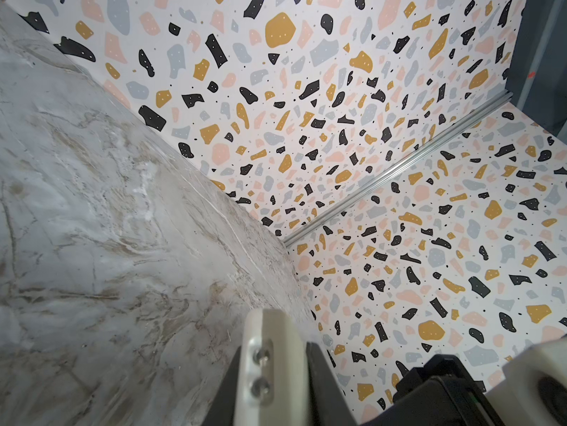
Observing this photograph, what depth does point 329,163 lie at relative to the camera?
2.701 feet

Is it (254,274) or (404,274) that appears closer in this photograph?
(254,274)

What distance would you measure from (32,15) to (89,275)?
0.42 metres

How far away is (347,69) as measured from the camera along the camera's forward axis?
24.73 inches

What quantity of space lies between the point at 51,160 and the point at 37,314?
0.17 m

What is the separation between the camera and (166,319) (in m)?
0.28

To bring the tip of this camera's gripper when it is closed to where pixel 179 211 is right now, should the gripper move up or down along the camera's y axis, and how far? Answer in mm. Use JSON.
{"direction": "up", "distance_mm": 57}

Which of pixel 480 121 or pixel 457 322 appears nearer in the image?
pixel 457 322

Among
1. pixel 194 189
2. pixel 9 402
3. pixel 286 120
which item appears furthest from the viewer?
pixel 286 120

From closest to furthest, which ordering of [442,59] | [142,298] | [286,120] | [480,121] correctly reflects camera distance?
1. [142,298]
2. [286,120]
3. [442,59]
4. [480,121]

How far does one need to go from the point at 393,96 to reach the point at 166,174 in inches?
26.10

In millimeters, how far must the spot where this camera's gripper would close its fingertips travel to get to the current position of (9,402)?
189

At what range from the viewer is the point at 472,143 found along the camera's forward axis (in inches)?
34.78

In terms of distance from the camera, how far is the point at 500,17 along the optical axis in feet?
2.25

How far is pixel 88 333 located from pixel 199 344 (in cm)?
13.6

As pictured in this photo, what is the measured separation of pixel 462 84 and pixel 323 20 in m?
0.55

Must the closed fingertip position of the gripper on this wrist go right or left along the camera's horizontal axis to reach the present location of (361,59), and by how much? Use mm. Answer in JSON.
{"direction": "right", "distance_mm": 197}

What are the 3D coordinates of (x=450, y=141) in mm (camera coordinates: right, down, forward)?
(613, -244, 917)

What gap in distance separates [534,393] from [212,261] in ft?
1.35

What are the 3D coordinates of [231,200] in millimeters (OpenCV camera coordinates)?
(-155, -31, 696)

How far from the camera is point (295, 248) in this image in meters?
1.02

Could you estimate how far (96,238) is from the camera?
257 millimetres

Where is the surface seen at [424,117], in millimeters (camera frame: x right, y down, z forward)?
(470, -297, 835)

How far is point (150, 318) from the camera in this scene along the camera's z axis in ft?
0.86

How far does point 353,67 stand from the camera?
0.63 m

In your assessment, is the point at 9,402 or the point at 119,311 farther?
the point at 119,311

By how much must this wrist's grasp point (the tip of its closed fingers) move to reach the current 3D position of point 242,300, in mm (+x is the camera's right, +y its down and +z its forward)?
(-76, 106, 365)
